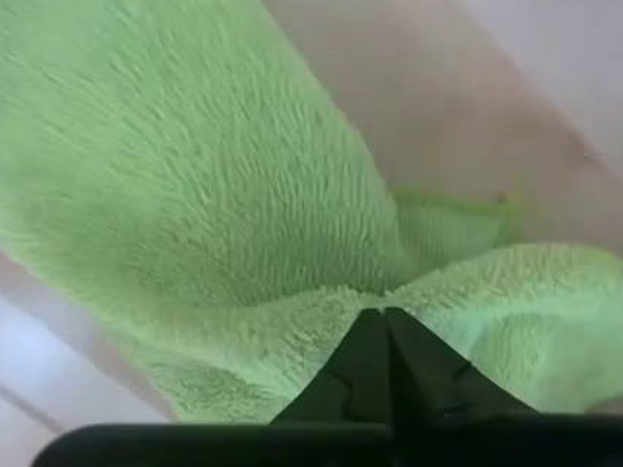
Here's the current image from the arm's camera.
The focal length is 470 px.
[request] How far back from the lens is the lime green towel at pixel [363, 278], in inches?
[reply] 5.7 inches.
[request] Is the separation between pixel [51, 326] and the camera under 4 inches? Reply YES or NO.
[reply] NO.
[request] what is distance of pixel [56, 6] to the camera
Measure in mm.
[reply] 137 millimetres.
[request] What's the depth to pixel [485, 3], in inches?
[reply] 4.9 inches.
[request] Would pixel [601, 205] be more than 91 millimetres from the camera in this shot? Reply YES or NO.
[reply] YES.
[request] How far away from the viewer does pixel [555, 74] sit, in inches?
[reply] 5.0 inches.
